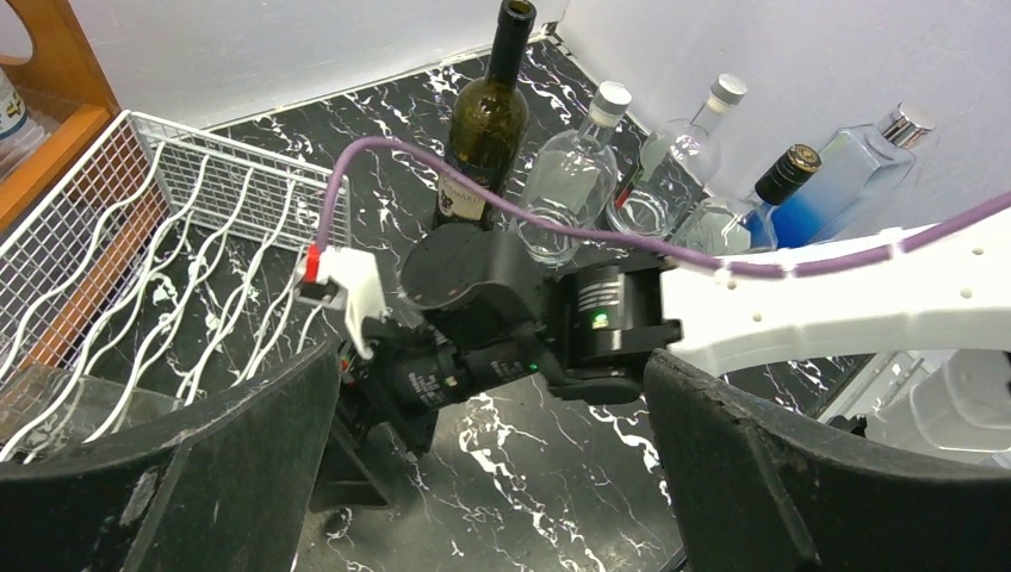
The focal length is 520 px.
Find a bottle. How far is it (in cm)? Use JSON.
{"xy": [868, 157], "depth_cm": 43.6}
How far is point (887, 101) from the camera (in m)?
0.599
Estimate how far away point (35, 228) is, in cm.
39.3
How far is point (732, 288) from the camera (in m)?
0.273
